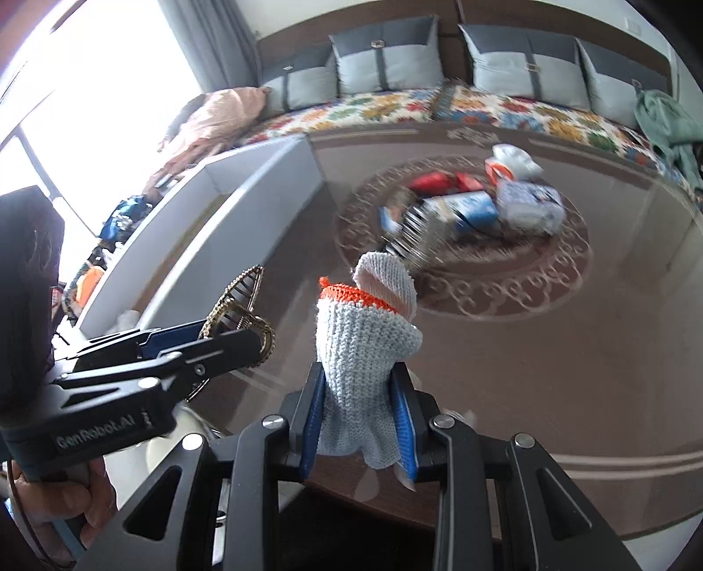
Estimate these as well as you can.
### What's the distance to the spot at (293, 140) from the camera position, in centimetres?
37.7

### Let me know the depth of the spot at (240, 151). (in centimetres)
44.5

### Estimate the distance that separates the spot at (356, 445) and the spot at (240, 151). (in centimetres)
54.8

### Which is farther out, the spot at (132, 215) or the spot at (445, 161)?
spot at (132, 215)

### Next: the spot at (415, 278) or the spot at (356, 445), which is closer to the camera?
spot at (356, 445)

